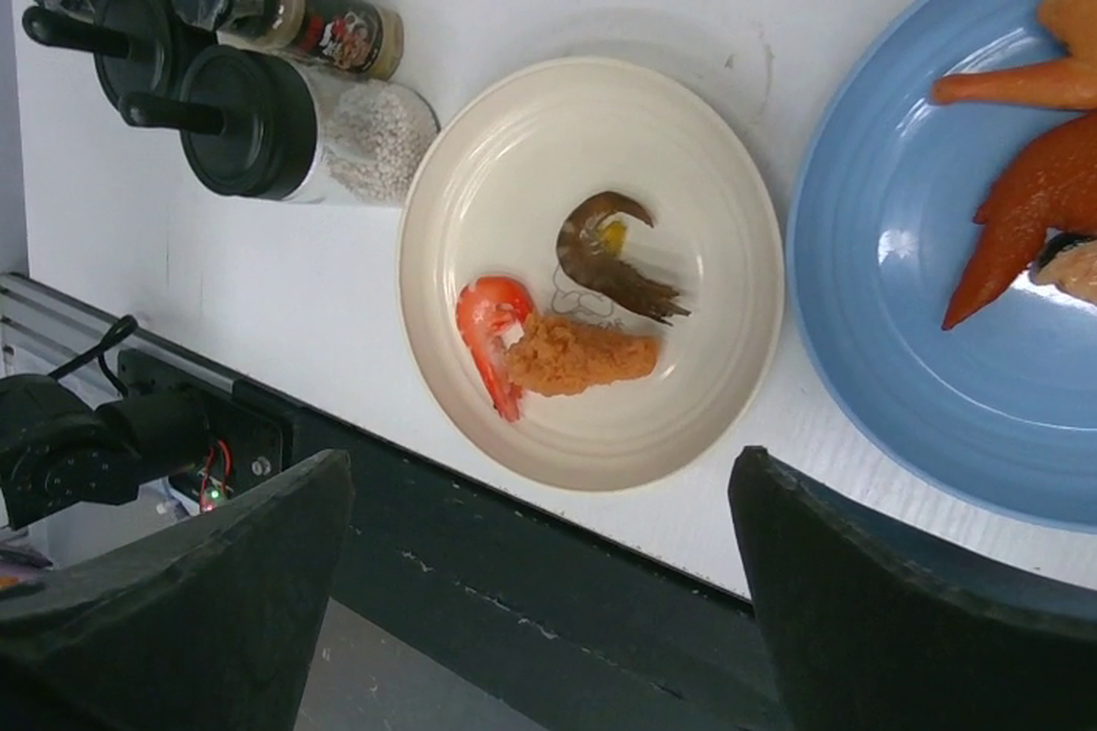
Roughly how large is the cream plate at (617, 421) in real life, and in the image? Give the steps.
Actual size ≈ 19.6 cm
Opposite edges: (590, 58), (590, 491)
Apparent size = 491 - 58 = 433 px
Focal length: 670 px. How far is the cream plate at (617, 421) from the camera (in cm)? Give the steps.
Depth = focal length · actual size / apparent size = 670 · 19.6 / 433 = 30.3 cm
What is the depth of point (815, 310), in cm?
26.3
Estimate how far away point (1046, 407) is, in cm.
24.5
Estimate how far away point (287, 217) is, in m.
0.429
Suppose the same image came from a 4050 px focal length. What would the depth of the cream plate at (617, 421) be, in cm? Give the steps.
Depth = focal length · actual size / apparent size = 4050 · 19.6 / 433 = 183.3 cm
